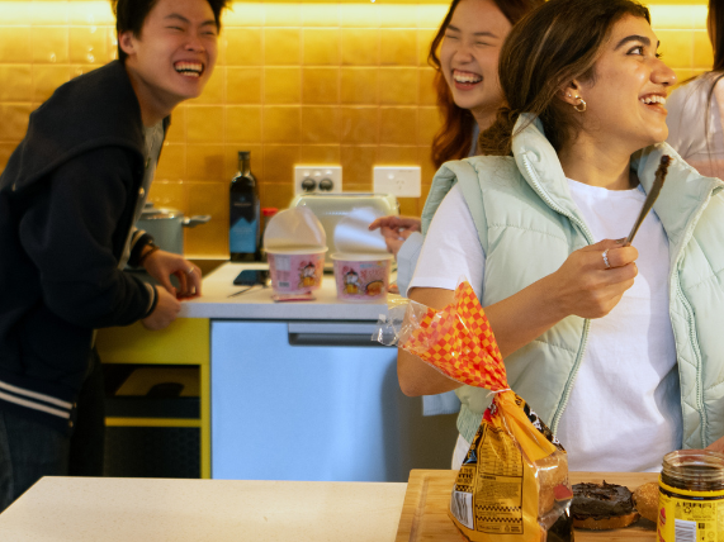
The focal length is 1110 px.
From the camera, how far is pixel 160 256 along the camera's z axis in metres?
2.50

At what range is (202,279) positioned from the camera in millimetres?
2680

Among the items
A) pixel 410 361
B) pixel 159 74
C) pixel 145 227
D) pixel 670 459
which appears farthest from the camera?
pixel 145 227

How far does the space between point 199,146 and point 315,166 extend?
0.33 meters

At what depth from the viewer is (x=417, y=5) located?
295 cm

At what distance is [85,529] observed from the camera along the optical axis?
3.92 feet

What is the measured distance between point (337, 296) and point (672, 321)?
1181 millimetres

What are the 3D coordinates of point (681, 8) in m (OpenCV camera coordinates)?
(0.86, -0.71, 2.90)

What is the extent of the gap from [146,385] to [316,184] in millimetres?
840

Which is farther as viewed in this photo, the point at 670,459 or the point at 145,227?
the point at 145,227

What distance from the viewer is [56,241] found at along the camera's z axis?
2058mm

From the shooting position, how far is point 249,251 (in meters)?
3.03

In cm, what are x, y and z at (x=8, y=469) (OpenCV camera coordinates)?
(-67, 37, 220)

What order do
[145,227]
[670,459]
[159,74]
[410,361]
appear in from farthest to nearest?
[145,227], [159,74], [410,361], [670,459]

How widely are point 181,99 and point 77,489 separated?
1215 millimetres

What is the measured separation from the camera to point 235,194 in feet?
9.93

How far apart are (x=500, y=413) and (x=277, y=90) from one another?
2.19m

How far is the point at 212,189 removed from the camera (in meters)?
3.17

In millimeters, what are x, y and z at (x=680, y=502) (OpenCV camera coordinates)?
(286, 208, 989)

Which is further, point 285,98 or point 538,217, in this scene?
point 285,98

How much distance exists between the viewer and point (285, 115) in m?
3.12

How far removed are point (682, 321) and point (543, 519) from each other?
1.51ft

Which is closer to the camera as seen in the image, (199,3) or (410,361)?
(410,361)
